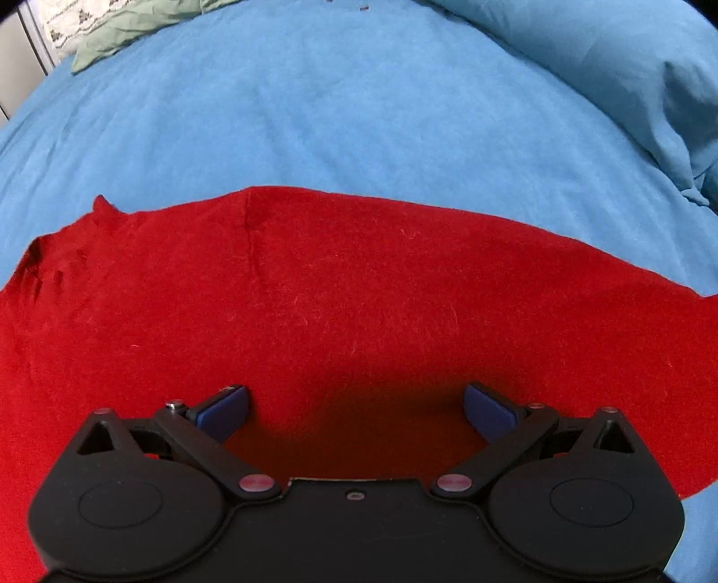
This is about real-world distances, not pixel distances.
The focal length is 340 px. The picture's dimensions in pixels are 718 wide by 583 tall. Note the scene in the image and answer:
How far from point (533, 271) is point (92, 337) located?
0.22 m

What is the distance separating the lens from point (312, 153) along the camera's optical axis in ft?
0.59

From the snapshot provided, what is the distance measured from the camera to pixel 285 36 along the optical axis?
298 mm

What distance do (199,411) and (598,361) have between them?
159mm

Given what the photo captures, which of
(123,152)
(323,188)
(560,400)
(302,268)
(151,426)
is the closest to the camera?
(151,426)

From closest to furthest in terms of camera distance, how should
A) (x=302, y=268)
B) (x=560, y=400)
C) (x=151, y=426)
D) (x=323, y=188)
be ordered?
(x=151, y=426)
(x=560, y=400)
(x=302, y=268)
(x=323, y=188)

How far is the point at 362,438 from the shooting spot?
0.391 feet

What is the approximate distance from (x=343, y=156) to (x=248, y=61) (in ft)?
0.75

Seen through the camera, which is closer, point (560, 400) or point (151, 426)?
point (151, 426)

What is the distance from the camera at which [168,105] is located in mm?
242

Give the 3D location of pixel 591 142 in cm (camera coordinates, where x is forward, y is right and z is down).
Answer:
(16.7, 16.4, -11.9)

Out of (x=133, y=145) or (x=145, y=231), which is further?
(x=133, y=145)

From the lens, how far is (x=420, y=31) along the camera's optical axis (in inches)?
10.55

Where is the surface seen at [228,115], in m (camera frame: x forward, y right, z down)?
(0.214, -0.102, -0.156)

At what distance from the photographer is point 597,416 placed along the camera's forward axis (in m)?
0.08

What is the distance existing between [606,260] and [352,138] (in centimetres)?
16.0

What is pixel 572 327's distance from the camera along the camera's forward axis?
0.403 feet

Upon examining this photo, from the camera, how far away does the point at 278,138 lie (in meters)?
0.19

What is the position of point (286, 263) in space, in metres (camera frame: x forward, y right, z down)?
(0.145, -0.032, -0.022)

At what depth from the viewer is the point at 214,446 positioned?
73 mm

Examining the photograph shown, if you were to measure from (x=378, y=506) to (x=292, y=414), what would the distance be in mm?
72

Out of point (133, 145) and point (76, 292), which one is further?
point (133, 145)

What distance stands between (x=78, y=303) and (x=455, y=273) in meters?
0.21
